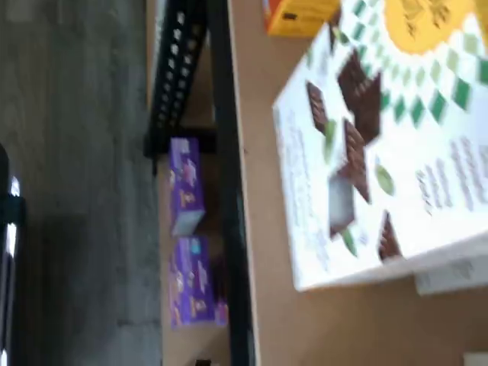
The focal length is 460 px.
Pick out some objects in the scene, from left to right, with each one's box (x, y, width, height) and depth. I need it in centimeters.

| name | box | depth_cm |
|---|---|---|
| black metal shelf frame | [144, 0, 111, 366] | 62.6 |
| purple box | [169, 236, 47, 93] | 73.7 |
| purple box | [170, 138, 35, 98] | 77.9 |
| white box | [273, 0, 215, 291] | 20.7 |
| white box | [416, 256, 72, 39] | 28.8 |

